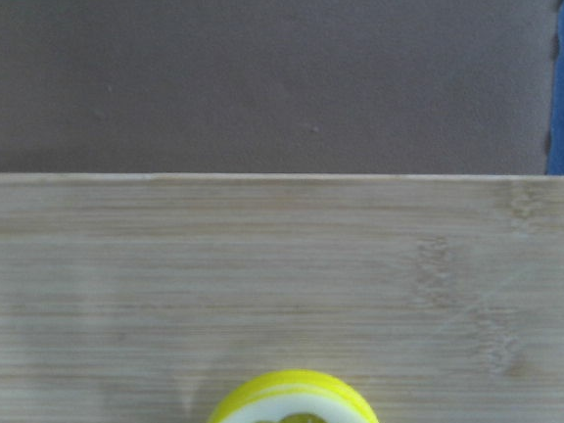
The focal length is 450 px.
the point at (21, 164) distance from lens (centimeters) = 16.1
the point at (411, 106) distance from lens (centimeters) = 16.1
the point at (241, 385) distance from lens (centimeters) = 14.7
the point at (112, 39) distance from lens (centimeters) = 15.9
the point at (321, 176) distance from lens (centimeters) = 14.7
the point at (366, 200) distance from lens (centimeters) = 14.6
